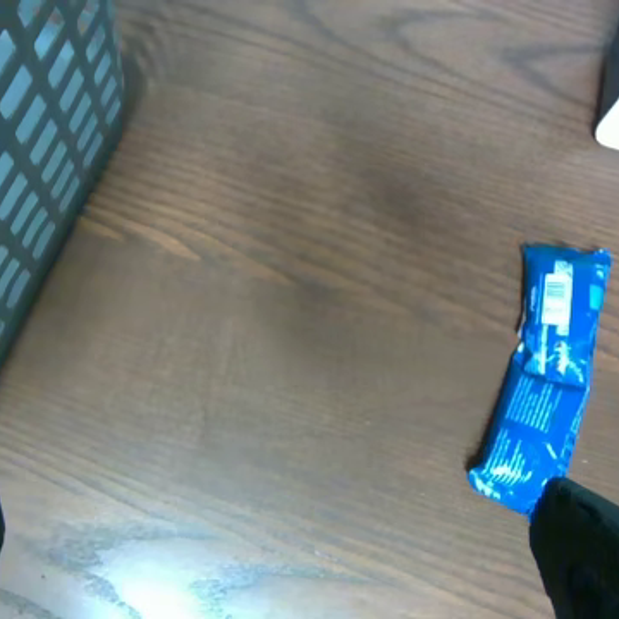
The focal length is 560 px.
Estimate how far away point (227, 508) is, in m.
0.376
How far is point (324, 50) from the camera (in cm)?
47.2
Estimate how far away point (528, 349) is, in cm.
39.0
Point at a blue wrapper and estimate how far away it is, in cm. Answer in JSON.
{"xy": [547, 380], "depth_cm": 37.6}
